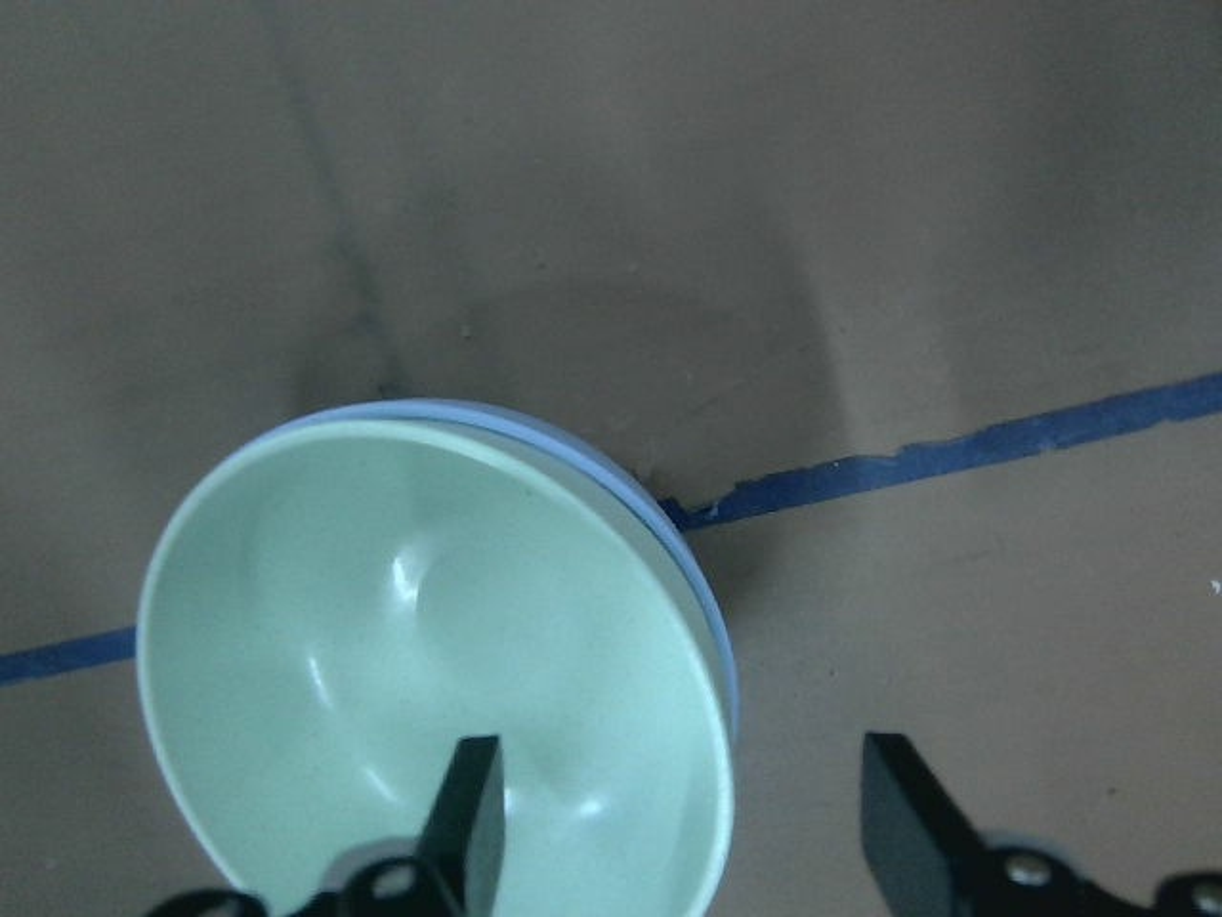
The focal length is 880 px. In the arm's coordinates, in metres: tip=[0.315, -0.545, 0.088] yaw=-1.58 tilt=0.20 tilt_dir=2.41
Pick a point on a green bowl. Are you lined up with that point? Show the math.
Green bowl: at (375, 593)
Where the gripper would land: (701, 599)
Offset right in the image ≈ -0.085 m
Offset up in the image ≈ 0.005 m
Image right, in the arm's axes = (cos(yaw), sin(yaw)) = (cos(-1.58), sin(-1.58)) = (-0.009, -1.000)
Image up, in the arm's axes = (-sin(yaw), cos(yaw)) = (1.000, -0.009)
Move = offset right × image right + offset up × image up = -0.085 × (-0.009, -1.000) + 0.005 × (1.000, -0.009) = (0.006, 0.085) m
New position = tip + move = (0.315, -0.545) + (0.006, 0.085) = (0.321, -0.460) m
Distance to move = √(0.006² + 0.085²) = 0.085 m
Lined up (within 0.02 m)? 0.085 ≥ 0.02, so no
